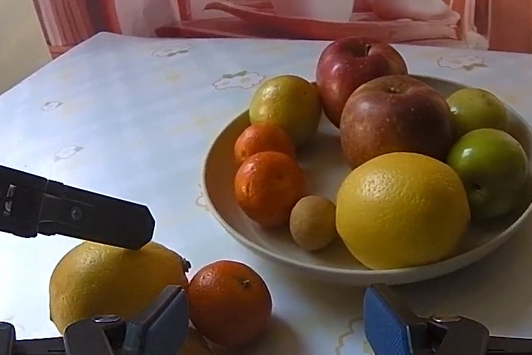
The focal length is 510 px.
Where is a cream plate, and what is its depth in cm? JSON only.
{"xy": [323, 162], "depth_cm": 31.6}
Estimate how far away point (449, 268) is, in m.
0.21
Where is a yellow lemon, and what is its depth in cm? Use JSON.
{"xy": [401, 208], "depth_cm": 20.2}
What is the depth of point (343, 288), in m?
0.24
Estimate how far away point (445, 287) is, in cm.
22.7
